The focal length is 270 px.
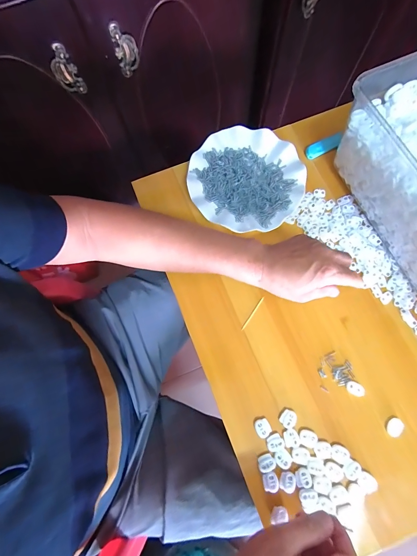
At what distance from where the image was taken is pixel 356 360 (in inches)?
14.86

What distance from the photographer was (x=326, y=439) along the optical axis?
354 millimetres

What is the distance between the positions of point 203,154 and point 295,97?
1.627 ft

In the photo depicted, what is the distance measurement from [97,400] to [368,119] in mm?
508

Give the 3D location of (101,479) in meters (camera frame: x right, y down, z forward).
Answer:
(-0.124, 0.235, 0.315)

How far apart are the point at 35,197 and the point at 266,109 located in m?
0.649

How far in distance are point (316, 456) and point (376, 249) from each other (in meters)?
0.304

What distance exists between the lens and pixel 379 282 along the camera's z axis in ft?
1.331

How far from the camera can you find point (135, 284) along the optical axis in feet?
1.625

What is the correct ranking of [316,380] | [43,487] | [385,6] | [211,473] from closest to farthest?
[43,487], [316,380], [211,473], [385,6]

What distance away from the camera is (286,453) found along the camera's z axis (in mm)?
351

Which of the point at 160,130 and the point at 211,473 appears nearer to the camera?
the point at 211,473

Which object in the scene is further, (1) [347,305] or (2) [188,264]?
(1) [347,305]

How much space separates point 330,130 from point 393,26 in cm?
38.3

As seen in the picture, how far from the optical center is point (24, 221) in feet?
0.838

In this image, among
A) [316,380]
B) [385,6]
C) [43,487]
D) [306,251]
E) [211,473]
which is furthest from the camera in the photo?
[385,6]

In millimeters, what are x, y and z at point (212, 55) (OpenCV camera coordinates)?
(9, -509, 620)

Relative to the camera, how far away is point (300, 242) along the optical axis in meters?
0.354

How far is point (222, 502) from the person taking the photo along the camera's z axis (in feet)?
1.310

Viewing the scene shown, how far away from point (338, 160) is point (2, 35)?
0.565 m

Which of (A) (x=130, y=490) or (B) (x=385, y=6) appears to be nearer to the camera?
(A) (x=130, y=490)

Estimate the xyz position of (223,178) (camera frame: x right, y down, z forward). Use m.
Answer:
(0.025, -0.159, 0.433)

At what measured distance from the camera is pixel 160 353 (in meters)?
0.490
